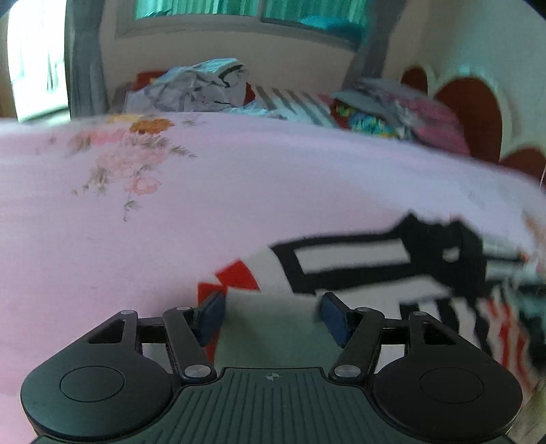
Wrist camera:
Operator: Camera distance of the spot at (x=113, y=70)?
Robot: Roughly 109.5cm.
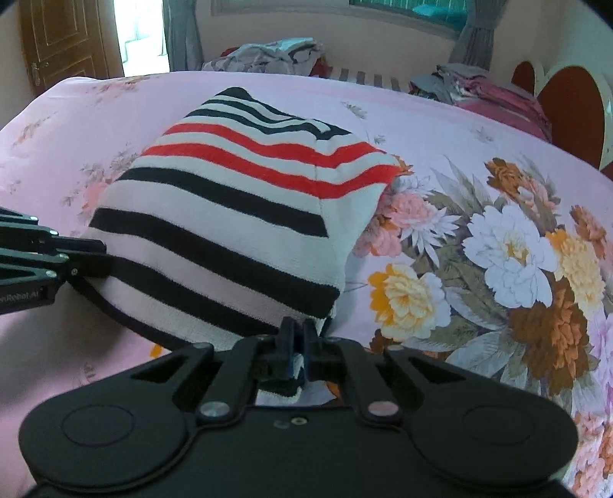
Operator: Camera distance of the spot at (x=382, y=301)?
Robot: Roughly 19.8cm.
